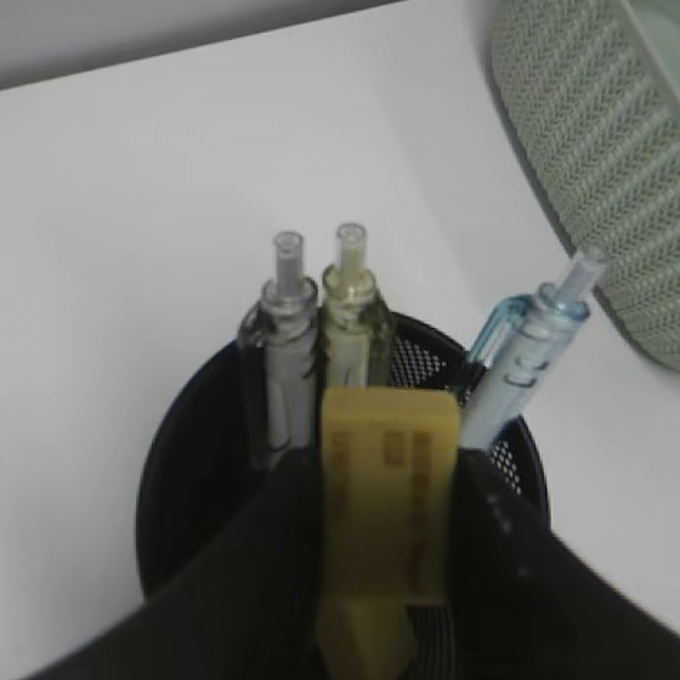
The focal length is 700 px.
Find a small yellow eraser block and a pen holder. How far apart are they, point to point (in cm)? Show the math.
Small yellow eraser block: pixel (390, 438), depth ≈ 10.6 cm
Pen holder: pixel (199, 480), depth ≈ 14.3 cm
Gap in the image plane ≈ 4.0 cm
Depth gap = 14.3 - 10.6 = 3.7 cm
Distance = sqrt(gap in the image plane^2 + depth gap^2) = sqrt(4.0^2 + 3.7^2) = 5.4 cm
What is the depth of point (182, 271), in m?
0.24
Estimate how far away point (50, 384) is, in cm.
22.2
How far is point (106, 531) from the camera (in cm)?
21.3
